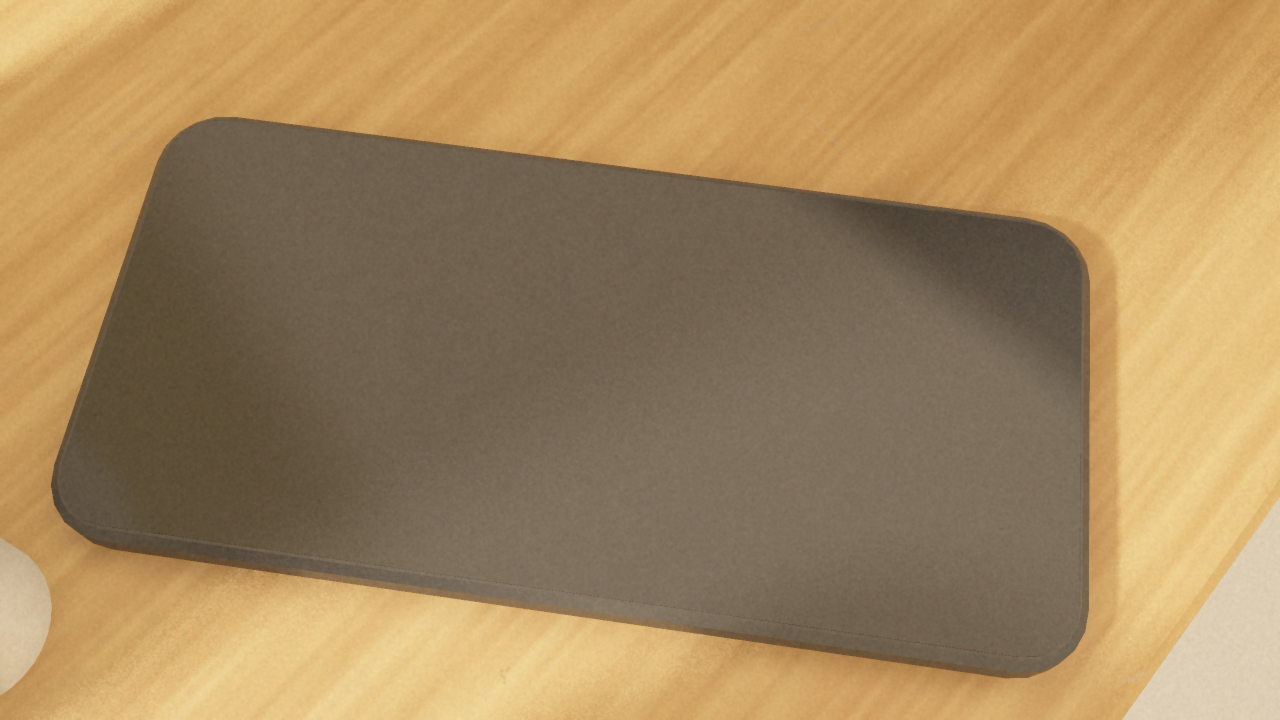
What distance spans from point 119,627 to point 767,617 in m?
0.100

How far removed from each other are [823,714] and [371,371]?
0.089 m

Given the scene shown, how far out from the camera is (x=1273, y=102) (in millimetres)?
241

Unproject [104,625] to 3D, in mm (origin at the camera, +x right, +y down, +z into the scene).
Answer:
(-83, 41, 200)

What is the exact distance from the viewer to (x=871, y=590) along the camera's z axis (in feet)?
0.642

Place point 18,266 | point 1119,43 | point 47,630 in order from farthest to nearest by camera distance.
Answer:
point 1119,43
point 18,266
point 47,630

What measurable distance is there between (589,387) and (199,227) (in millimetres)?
72

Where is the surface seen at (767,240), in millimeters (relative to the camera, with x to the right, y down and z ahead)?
(22, -20, 219)

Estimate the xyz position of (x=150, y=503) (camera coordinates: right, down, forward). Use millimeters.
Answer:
(-75, 22, 200)

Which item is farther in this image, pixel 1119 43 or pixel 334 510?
pixel 1119 43

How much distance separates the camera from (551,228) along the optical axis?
22.0 cm

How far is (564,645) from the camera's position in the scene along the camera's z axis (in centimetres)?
20.0

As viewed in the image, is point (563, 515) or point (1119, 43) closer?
point (563, 515)

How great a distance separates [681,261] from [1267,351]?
3.98 inches

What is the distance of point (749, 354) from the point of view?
0.692ft

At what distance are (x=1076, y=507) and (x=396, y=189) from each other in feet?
0.403

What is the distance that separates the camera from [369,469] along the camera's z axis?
0.664 ft

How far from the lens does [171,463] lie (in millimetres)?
202

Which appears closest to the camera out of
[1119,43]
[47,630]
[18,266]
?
[47,630]

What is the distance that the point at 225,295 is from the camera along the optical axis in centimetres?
21.4

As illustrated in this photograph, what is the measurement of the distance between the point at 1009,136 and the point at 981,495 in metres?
0.073

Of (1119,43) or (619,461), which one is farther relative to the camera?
(1119,43)

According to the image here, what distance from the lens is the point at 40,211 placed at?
0.229m
